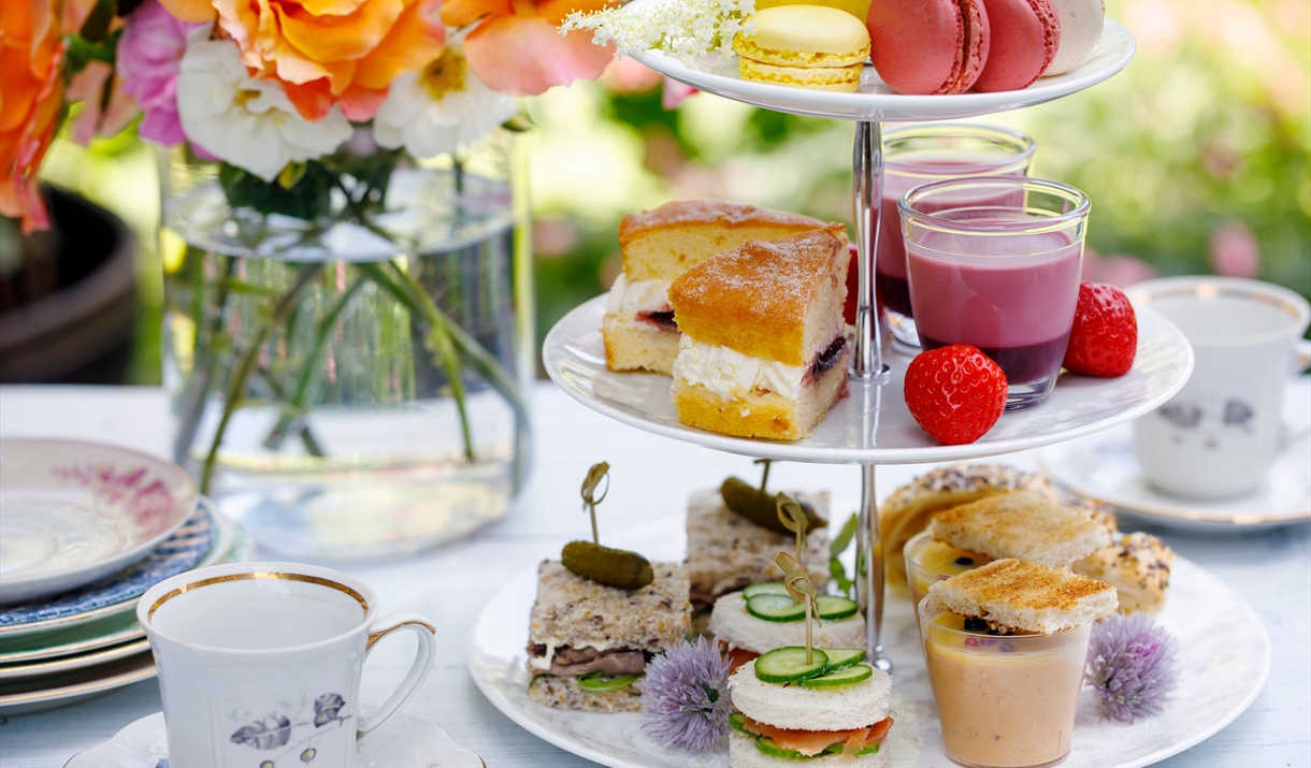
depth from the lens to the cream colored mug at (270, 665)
635 millimetres.
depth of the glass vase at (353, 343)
869 millimetres.
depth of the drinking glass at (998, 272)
696 millimetres.
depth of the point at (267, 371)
878 millimetres.
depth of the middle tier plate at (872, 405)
722 millimetres.
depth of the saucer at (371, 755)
693 millimetres.
